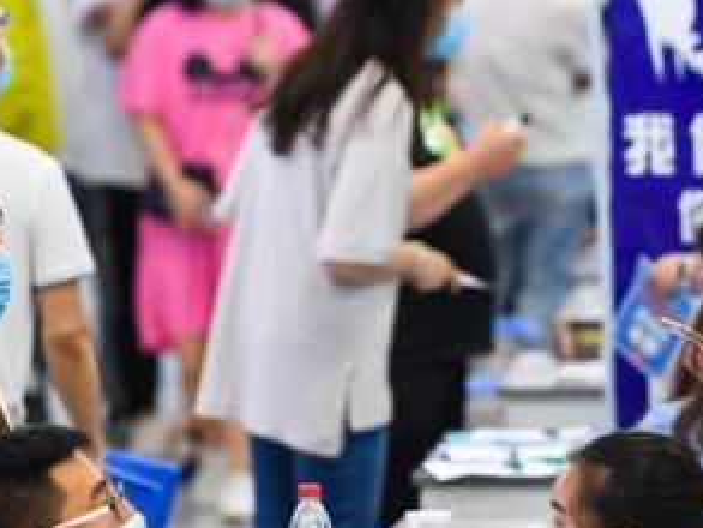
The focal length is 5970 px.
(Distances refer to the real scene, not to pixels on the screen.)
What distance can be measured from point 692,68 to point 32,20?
3.10m

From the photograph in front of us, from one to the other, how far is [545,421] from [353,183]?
2259mm

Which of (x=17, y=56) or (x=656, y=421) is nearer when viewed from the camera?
(x=656, y=421)

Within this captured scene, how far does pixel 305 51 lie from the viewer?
12.7 m

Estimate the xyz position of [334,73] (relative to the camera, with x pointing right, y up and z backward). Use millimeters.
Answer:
(-35, 401, -12549)

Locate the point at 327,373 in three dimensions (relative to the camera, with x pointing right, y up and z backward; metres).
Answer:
(-0.05, -0.23, -12.77)

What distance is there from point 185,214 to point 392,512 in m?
3.68

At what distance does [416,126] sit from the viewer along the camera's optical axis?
12914mm

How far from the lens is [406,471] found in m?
13.5

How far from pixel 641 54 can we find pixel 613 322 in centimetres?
60

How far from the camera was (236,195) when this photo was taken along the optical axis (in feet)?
42.9

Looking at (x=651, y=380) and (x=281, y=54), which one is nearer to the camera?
(x=651, y=380)

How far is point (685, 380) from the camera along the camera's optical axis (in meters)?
10.9

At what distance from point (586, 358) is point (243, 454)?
1.88 metres

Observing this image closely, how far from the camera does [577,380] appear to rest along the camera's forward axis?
48.8 ft

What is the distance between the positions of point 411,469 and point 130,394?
5.88 meters

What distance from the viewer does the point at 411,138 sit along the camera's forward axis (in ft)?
42.2

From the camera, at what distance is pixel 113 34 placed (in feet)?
61.9

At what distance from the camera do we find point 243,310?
1309 cm

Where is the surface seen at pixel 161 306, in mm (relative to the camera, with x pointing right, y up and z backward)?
(-566, -125, -17811)

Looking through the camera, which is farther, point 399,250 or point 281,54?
point 281,54

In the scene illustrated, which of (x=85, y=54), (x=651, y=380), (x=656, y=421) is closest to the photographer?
(x=656, y=421)

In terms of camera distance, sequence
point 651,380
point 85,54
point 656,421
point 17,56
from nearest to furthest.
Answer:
1. point 656,421
2. point 651,380
3. point 17,56
4. point 85,54
